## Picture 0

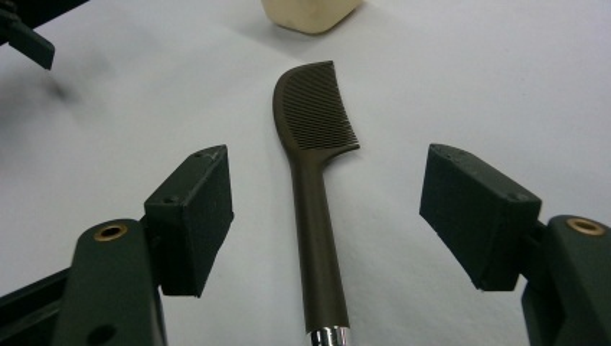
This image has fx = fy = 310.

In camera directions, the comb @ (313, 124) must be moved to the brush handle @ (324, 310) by 0.003 m to the right, 0.092 m down and 0.083 m back.
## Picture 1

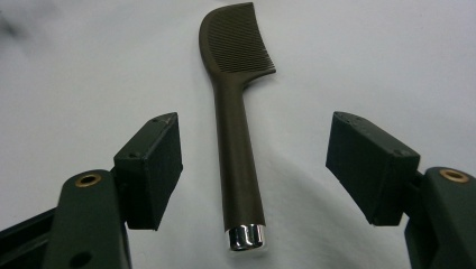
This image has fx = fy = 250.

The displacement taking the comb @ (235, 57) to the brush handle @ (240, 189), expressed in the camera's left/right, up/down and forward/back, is 0.003 m to the right, 0.085 m down and 0.068 m back.
